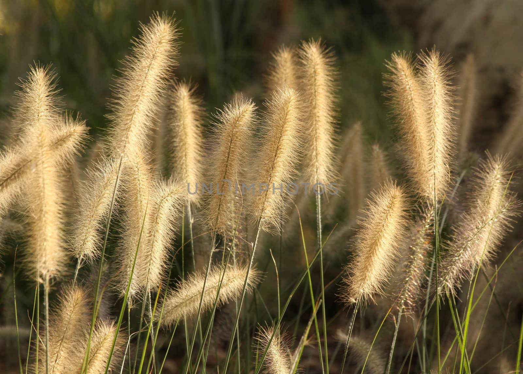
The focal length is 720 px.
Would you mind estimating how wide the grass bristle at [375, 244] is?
0.031 m

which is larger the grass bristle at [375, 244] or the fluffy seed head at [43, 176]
The fluffy seed head

